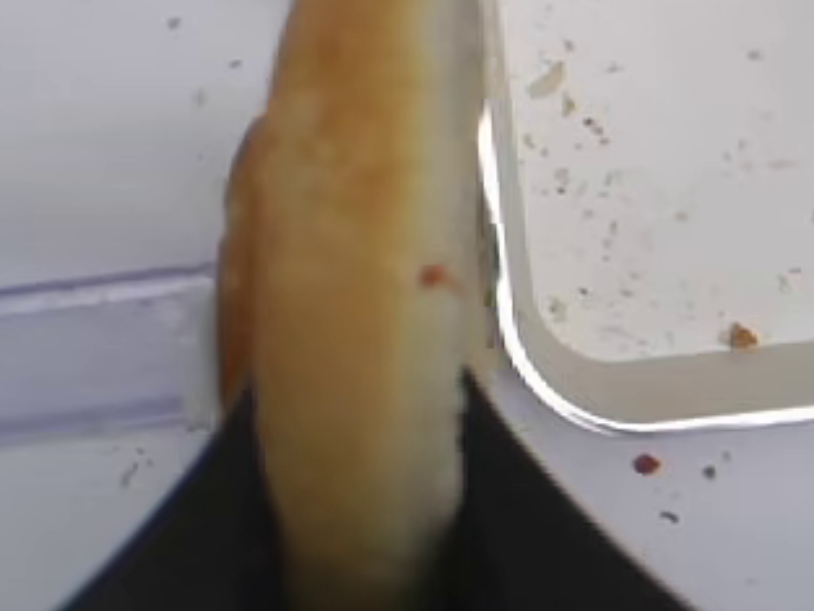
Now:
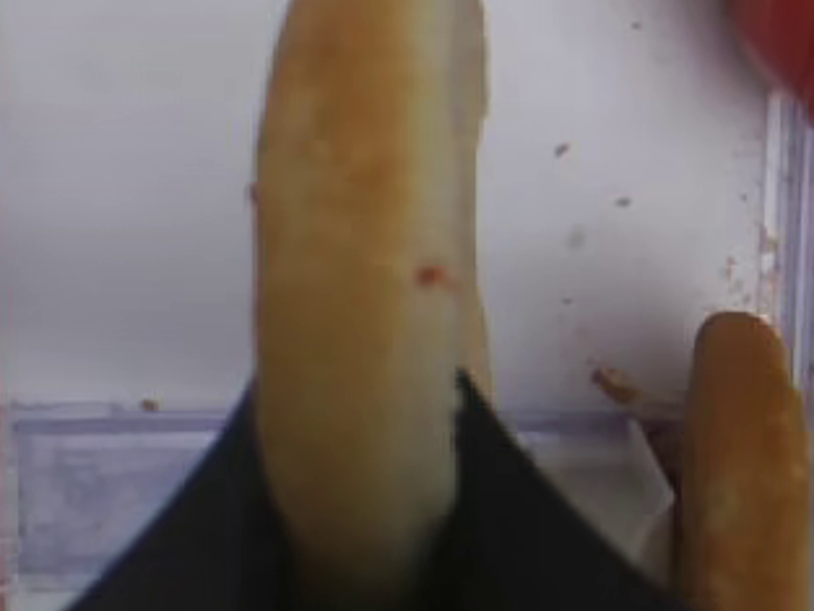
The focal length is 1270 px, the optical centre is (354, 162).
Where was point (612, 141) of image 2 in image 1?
[214, 12]
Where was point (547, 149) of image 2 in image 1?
[161, 24]
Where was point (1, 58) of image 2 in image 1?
out of view
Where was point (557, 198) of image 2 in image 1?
[175, 68]
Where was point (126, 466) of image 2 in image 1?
out of view
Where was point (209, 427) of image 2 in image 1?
out of view
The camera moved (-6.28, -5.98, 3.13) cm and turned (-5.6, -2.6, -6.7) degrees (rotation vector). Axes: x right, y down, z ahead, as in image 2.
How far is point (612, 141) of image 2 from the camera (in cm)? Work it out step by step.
In image 1: (214, 12)
Lens distortion: small
Corrected for the turn = (214, 12) rotated by (5.6, 2.6, 6.7) degrees = (296, -127)
Shift in x = 296 - 612 = -316 px
Pixels from centre = 296 - 354 = -58 px
Depth = (focal length * move right - pixels from centre * move ahead) / shift = (1270 * (-6.28) - (-58) * 3.13) / (-316) = (-7975.6 - (-181.54)) / (-316) = -7794.06 / (-316) = 24.7 cm
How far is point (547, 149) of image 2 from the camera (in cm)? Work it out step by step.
In image 1: (161, 24)
Lens distortion: small
Corrected for the turn = (161, 24) rotated by (5.6, 2.6, 6.7) degrees = (242, -121)
Shift in x = 242 - 547 = -305 px
Pixels from centre = 242 - 354 = -112 px
Depth = (focal length * move right - pixels from centre * move ahead) / shift = (1270 * (-6.28) - (-112) * 3.13) / (-305) = (-7975.6 - (-350.56)) / (-305) = -7625.04 / (-305) = 25.0 cm
